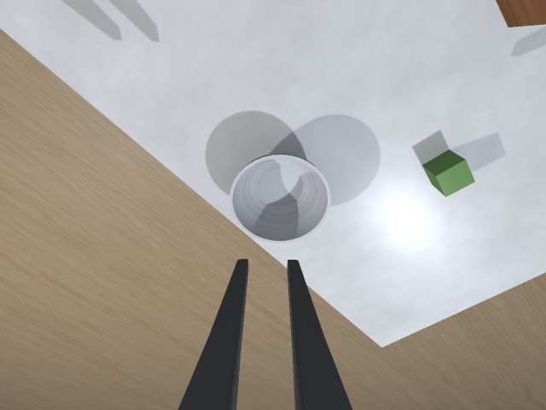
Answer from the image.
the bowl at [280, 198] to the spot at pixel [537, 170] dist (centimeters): 27
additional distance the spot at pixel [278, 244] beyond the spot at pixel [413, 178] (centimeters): 5
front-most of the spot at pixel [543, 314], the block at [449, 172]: block at [449, 172]
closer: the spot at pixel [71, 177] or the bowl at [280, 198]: bowl at [280, 198]
